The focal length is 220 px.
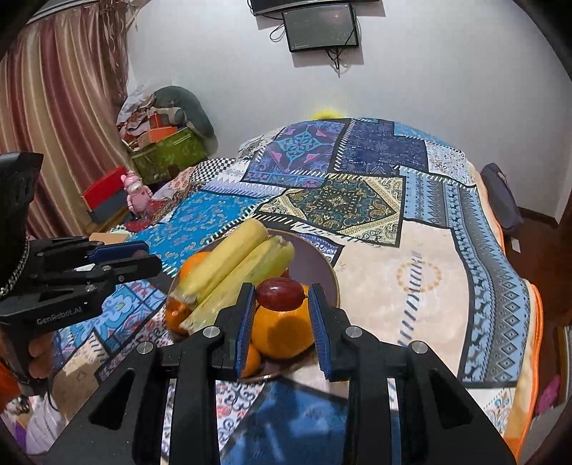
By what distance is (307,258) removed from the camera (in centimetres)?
26.0

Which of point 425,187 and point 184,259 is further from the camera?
point 425,187

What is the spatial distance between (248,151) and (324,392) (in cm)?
65.4

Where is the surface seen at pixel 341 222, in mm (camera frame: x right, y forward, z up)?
(98, 343, 24)

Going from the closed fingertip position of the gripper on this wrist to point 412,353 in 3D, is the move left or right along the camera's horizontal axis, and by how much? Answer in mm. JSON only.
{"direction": "right", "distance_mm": 46}

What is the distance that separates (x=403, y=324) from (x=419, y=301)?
0.093 ft

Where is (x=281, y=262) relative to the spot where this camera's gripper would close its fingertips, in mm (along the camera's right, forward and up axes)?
(0, 58, 15)

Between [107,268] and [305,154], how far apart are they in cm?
47.4

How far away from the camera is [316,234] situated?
0.32 meters

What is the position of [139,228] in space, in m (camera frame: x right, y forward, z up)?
(-0.586, 0.789, 0.036)

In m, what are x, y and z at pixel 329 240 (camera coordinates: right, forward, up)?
(0.069, 0.301, -0.004)

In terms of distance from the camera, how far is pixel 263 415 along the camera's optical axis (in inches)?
5.70

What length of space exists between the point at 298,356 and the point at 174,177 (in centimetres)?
122.5

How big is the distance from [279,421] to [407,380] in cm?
14.2

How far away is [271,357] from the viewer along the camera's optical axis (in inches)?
6.59

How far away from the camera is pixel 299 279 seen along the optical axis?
24.5 cm

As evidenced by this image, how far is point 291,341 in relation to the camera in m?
0.16

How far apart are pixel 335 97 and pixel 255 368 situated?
137.1 cm

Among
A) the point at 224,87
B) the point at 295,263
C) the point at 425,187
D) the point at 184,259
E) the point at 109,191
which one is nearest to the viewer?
the point at 295,263

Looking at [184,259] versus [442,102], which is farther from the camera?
[442,102]

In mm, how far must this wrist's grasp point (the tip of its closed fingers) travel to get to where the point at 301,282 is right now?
116

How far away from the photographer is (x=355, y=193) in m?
0.40

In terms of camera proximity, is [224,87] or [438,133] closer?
[438,133]

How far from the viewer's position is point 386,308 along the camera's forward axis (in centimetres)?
19.4

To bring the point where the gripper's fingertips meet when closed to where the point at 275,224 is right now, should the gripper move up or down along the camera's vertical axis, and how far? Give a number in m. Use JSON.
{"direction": "up", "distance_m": 0.057}

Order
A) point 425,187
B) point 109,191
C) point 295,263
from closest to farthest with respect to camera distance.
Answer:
point 295,263, point 425,187, point 109,191

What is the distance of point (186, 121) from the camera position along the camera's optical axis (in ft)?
4.53
